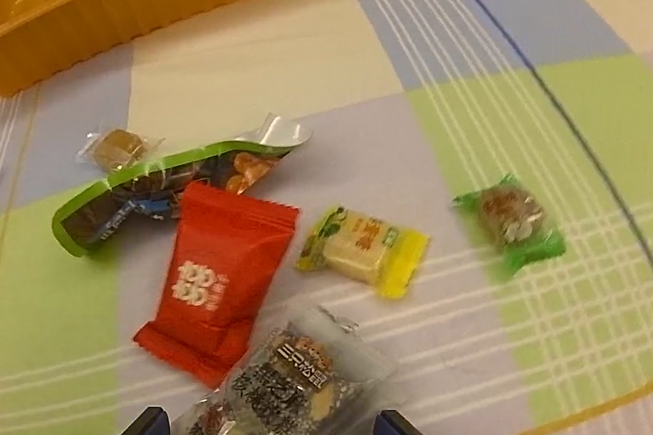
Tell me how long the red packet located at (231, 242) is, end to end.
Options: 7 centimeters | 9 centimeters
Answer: 7 centimeters
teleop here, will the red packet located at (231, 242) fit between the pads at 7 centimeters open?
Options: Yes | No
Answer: Yes
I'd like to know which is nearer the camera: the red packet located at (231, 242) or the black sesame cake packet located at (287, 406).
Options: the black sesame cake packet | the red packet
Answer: the black sesame cake packet
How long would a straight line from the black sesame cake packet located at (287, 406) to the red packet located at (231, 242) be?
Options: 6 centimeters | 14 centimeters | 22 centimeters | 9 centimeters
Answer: 6 centimeters
